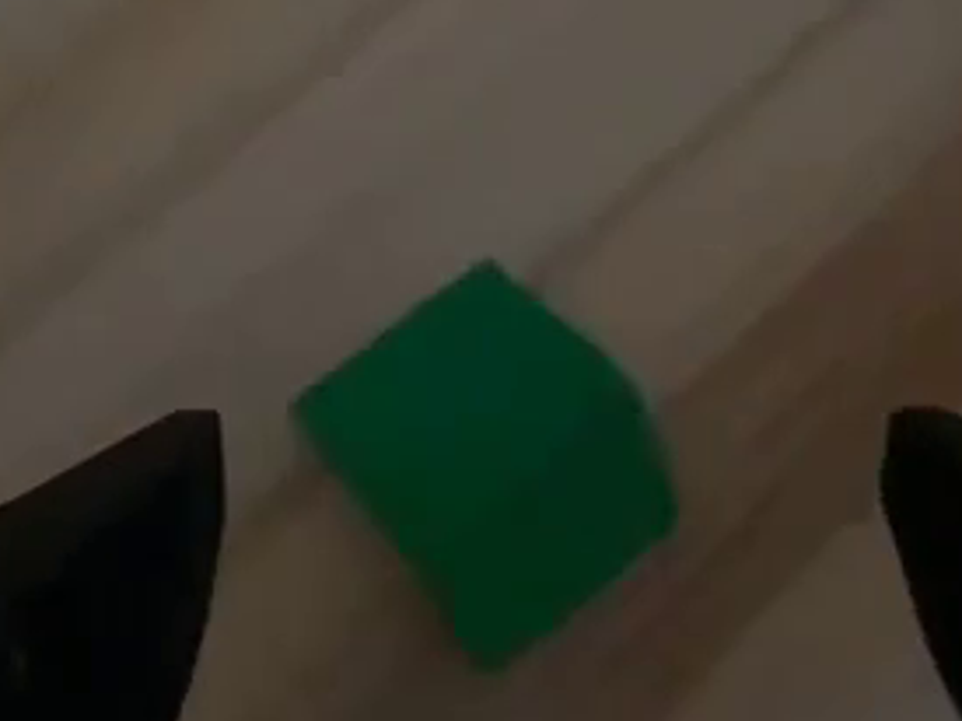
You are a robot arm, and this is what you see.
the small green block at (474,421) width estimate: 0.03 metres
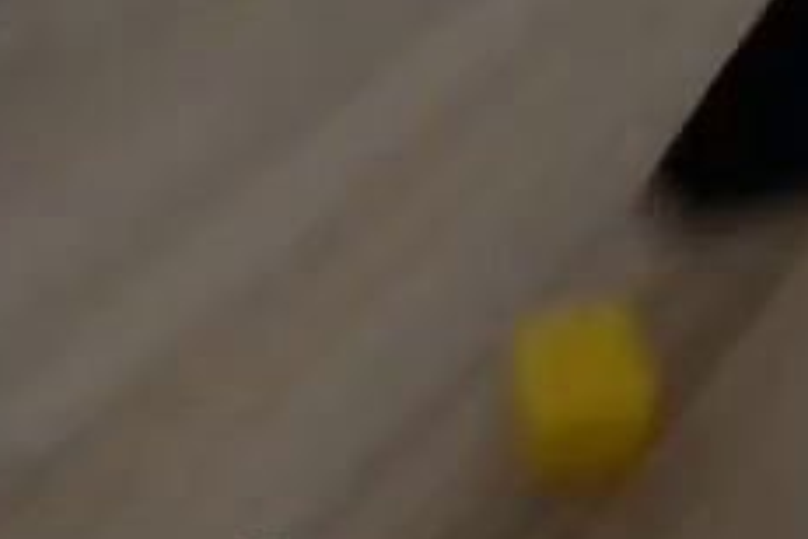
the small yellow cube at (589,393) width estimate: 0.03 metres
